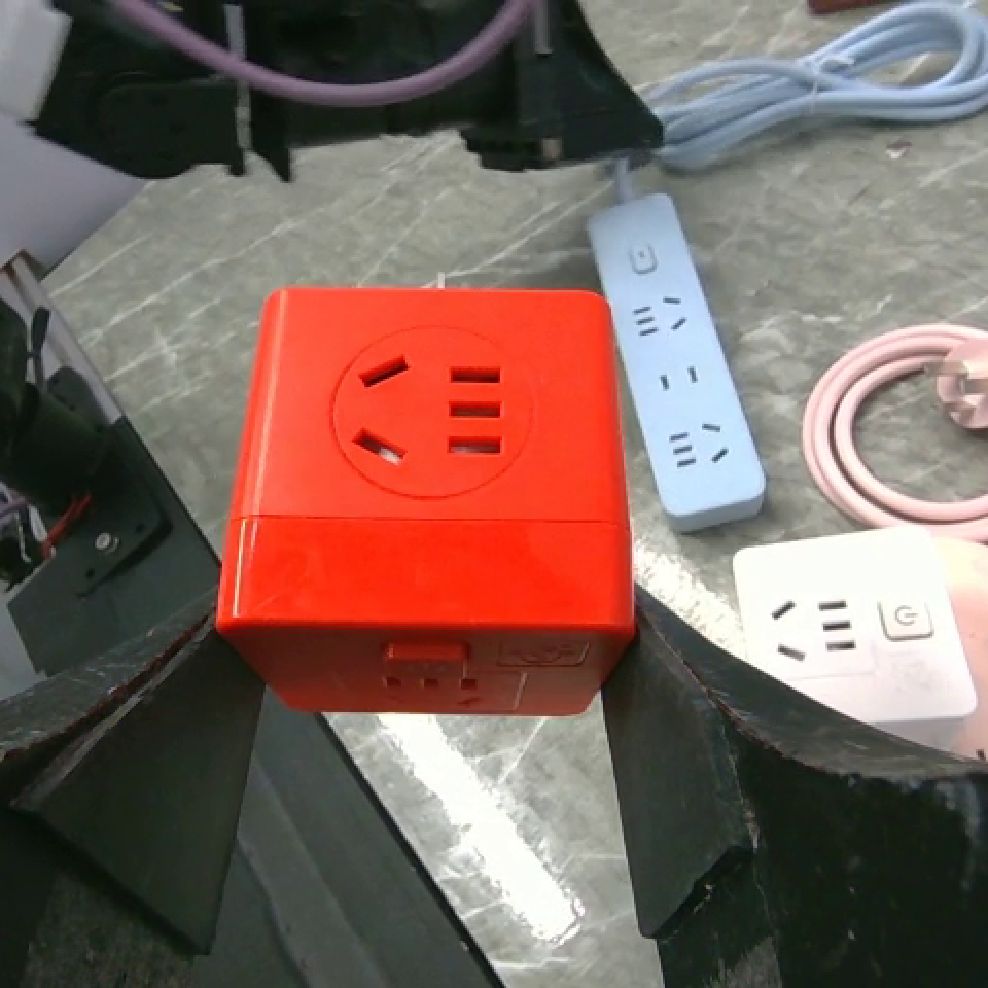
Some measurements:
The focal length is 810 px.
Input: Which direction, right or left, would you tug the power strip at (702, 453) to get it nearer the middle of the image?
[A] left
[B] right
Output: A
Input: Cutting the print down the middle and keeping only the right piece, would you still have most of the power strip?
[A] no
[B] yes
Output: B
